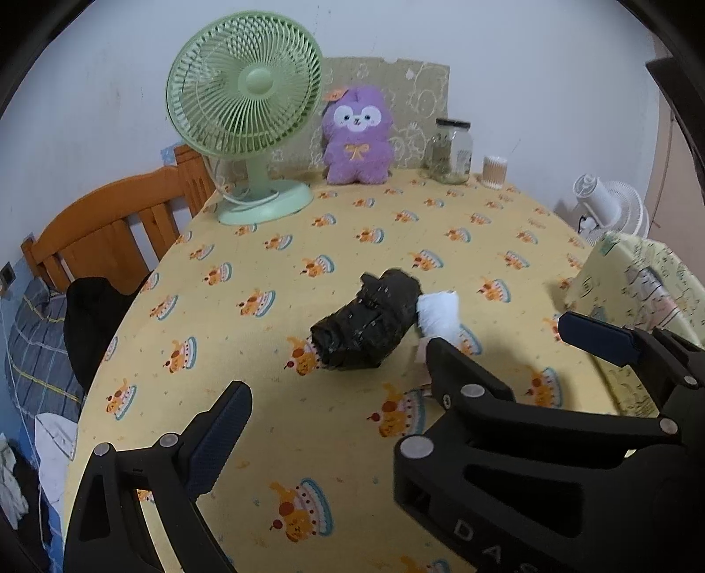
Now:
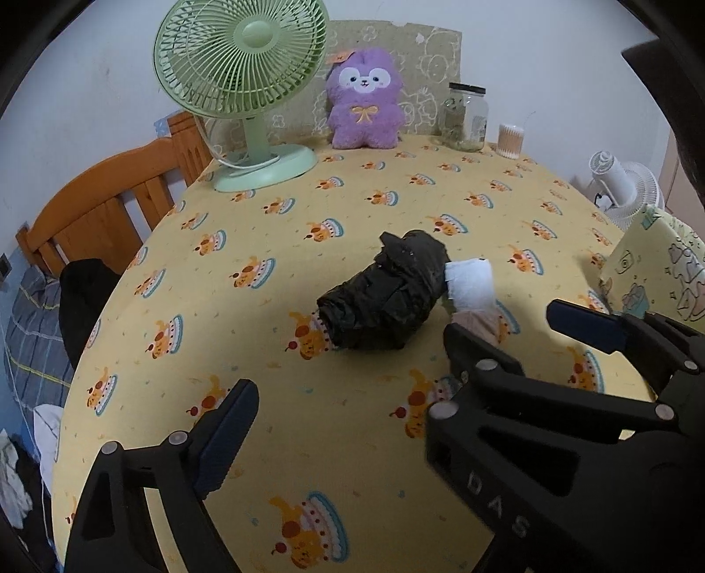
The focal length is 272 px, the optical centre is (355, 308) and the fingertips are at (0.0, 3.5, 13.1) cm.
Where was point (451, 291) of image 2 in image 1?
[421, 320]
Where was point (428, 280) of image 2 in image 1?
[400, 312]
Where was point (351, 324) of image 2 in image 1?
[337, 347]
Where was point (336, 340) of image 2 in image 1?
[325, 360]
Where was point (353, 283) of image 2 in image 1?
[339, 315]
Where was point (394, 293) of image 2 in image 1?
[371, 323]
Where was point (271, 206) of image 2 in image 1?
[271, 242]
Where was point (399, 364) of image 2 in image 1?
[375, 379]
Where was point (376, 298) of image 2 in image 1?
[356, 327]
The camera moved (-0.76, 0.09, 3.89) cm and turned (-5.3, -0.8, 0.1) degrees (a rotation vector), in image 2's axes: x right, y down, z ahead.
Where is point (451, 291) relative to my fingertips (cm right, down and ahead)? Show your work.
In image 1: (421, 320)
Lens distortion: too large to triangulate
Estimated depth ≈ 16.4 cm
Right of the camera ≈ 6.1 cm
Down from the camera ≈ -1.0 cm
Offset = (right, down, depth) - fingertips = (6.1, -1.0, 16.4) - (0.0, 3.5, 13.1) = (6.1, -4.5, 3.3) cm
Between the fingers? no
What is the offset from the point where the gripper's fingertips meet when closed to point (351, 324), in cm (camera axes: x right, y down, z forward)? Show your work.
In image 1: (337, 347)
Lens distortion: too large to triangulate
Estimated depth ≈ 13.9 cm
Right of the camera = (x - centre x) × depth / focal length = (351 - 355) × 13.9 / 272 = -0.2 cm
Down from the camera = (y - centre y) × depth / focal length = (324 - 308) × 13.9 / 272 = 0.8 cm
Offset = (right, down, depth) - fingertips = (-0.2, 0.8, 13.9) - (0.0, 3.5, 13.1) = (-0.2, -2.7, 0.8) cm
Between the fingers? no
